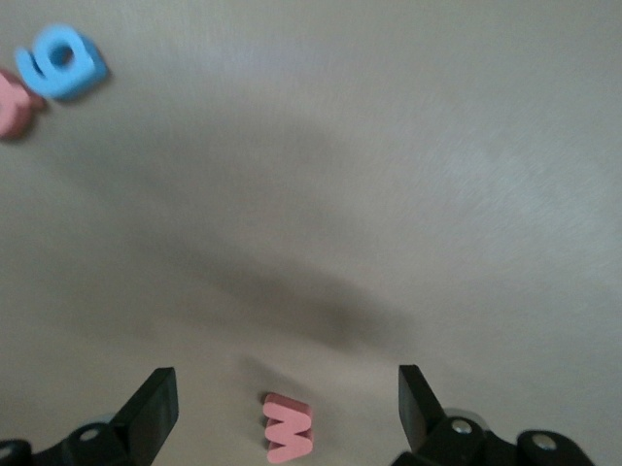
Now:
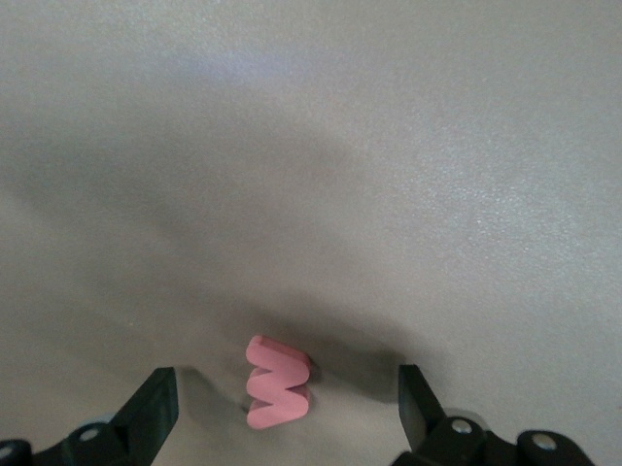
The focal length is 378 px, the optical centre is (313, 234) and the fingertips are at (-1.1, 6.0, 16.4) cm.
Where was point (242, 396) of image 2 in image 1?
[262, 439]
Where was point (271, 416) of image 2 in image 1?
[285, 453]
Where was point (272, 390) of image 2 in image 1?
[284, 435]
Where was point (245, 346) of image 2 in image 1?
[261, 402]
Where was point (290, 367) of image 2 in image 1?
[297, 418]
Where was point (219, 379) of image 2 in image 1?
[243, 426]
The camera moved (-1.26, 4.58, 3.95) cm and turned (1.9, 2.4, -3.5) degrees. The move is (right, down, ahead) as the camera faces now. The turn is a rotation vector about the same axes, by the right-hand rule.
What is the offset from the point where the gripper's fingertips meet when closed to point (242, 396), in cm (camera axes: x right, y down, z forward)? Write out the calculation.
Same point in image 1: (262, 439)
Lens distortion: small
With the camera's turn undone = (262, 439) rotated by (-1.9, -2.4, 3.5) degrees = (231, 453)
Disparity in y = 453 − 396 = 57 px
Pixels from centre = 453 − 234 = 219 px
Depth = (focal length × move down − pixels from centre × move ahead) / disparity = (378 × 4.58 − 219 × 3.95) / 57 = (1731.24 − 865.05) / 57 = 866.19 / 57 = 15.2 cm
Right of the camera = (x − centre x) × depth / focal length = (242 − 313) × 15.2 / 378 = -2.9 cm
Down from the camera = (y − centre y) × depth / focal length = (396 − 234) × 15.2 / 378 = 6.5 cm
From the fingertips = (right, down, depth) − fingertips = (-2.9, 6.5, 15.2) − (-1.1, 6.0, 16.4) = (-1.8, 0.5, -1.2) cm
Between the fingers? yes
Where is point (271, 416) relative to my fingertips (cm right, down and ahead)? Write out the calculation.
Same point in image 1: (285, 453)
Lens distortion: small
With the camera's turn undone = (285, 453) rotated by (-1.9, -2.4, 3.5) degrees = (254, 468)
Disparity in y = 468 − 416 = 52 px
Pixels from centre = 468 − 234 = 234 px
Depth = (focal length × move down − pixels from centre × move ahead) / disparity = (378 × 4.58 − 234 × 3.95) / 52 = (1731.24 − 924.3) / 52 = 806.94 / 52 = 15.5 cm
Right of the camera = (x − centre x) × depth / focal length = (271 − 313) × 15.5 / 378 = -1.7 cm
Down from the camera = (y − centre y) × depth / focal length = (416 − 234) × 15.5 / 378 = 7.5 cm
From the fingertips = (right, down, depth) − fingertips = (-1.7, 7.5, 15.5) − (-1.1, 6.0, 16.4) = (-0.6, 1.5, -0.9) cm
Between the fingers? maybe
